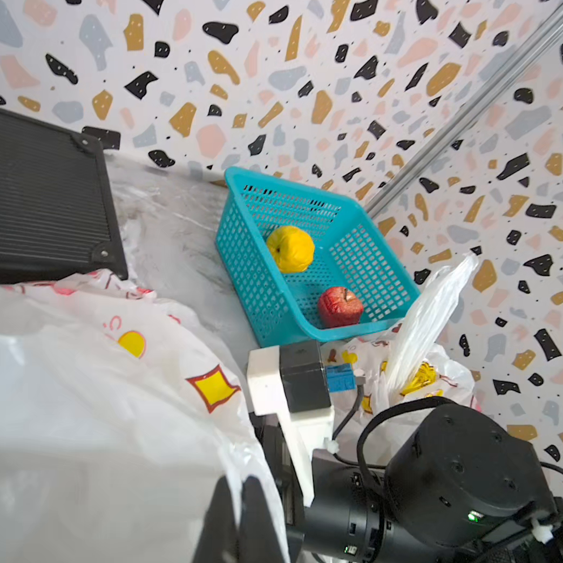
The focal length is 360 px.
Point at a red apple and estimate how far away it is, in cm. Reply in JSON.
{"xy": [339, 308], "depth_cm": 55.5}
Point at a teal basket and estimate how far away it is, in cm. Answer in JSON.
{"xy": [357, 263], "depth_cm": 68.7}
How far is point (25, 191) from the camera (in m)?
0.333
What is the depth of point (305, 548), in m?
0.221
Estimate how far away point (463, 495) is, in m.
0.178
